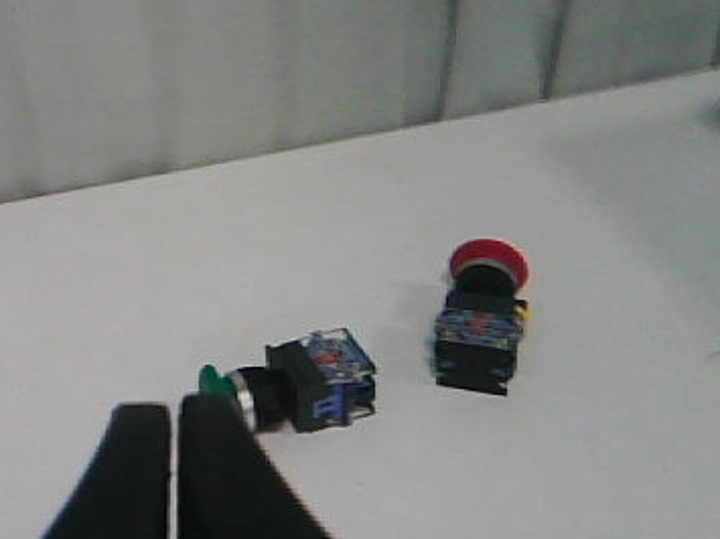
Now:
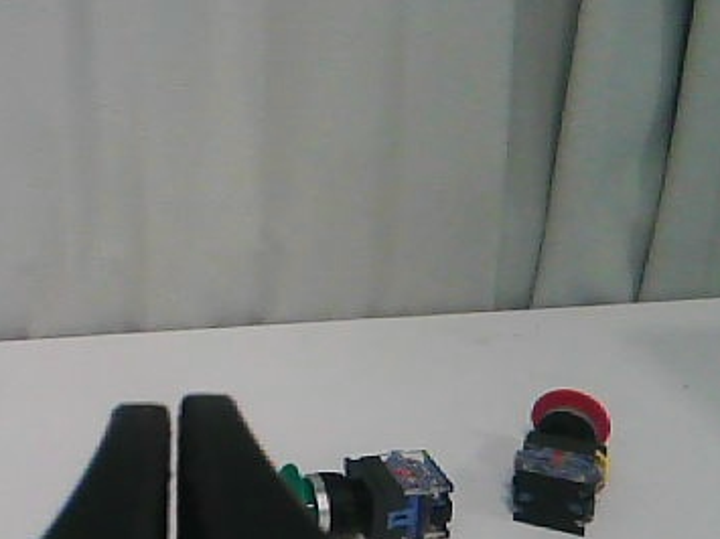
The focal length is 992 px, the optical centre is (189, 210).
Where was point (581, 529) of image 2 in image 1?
[503, 390]
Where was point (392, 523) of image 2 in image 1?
[317, 411]
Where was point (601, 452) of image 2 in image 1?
[520, 307]
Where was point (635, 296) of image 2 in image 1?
[546, 93]
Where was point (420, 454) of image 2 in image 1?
[341, 333]
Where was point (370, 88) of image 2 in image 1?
out of view
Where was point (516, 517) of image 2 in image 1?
[438, 381]
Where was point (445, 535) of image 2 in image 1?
[370, 413]
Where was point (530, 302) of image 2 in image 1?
[440, 112]
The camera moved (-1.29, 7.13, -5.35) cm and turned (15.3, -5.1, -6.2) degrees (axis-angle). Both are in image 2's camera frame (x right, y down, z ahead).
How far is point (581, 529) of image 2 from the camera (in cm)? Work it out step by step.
Match in image 1: (503, 390)
Lens distortion: small
With the camera's turn undone = (503, 390) rotated by (-15.3, 5.1, 6.2) degrees = (600, 741)
Shift in y = 741 - 529 = 212 px
Pixels from centre = 741 - 210 = 531 px
Depth = (focal length · move down - pixels from centre · move ahead) / shift = (992 · 7.13 - 531 · (-5.35)) / 212 = (7072.96 - (-2840.85)) / 212 = 9913.81 / 212 = 46.8 cm
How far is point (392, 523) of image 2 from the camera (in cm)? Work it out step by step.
Match in image 1: (317, 411)
Lens distortion: small
With the camera's turn undone = (317, 411) rotated by (-15.3, 5.1, 6.2) degrees = (385, 736)
Shift in y = 736 - 523 = 213 px
Pixels from centre = 736 - 210 = 526 px
Depth = (focal length · move down - pixels from centre · move ahead) / shift = (992 · 7.13 - 526 · (-5.35)) / 213 = (7072.96 - (-2814.1)) / 213 = 9887.06 / 213 = 46.4 cm
